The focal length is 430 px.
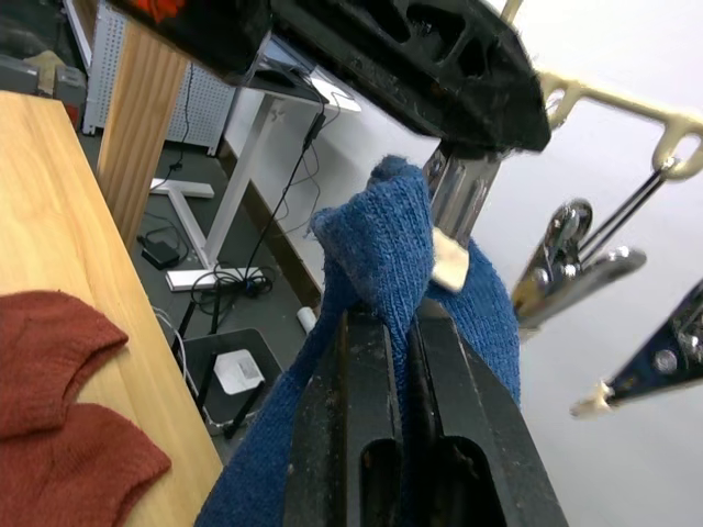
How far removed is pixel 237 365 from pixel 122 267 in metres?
0.733

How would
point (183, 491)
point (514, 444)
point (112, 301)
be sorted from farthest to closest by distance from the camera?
1. point (112, 301)
2. point (183, 491)
3. point (514, 444)

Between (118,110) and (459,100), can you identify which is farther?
(118,110)

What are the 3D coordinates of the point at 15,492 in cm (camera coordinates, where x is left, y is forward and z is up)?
(15.1, 19.1, -10.5)

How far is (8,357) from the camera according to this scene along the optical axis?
0.230 meters

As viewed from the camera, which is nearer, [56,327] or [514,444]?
[514,444]

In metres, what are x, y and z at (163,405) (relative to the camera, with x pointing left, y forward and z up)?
(0.116, 0.260, -0.089)

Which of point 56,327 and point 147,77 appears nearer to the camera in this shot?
point 56,327

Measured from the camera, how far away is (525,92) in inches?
3.79

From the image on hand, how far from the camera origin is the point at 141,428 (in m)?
0.241

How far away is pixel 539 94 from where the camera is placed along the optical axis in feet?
0.322

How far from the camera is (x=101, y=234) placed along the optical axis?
34.0 cm

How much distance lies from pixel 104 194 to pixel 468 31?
423 mm

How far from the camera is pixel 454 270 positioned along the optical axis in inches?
4.04

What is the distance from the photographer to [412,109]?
0.316 feet

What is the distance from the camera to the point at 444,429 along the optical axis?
0.198 feet

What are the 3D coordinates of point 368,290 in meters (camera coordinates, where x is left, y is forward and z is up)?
(-0.003, 0.083, -0.006)

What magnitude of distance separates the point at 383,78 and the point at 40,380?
0.246 meters

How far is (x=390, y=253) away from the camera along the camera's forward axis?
82 mm

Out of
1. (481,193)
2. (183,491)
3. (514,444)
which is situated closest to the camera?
(514,444)

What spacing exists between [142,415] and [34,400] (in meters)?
0.054
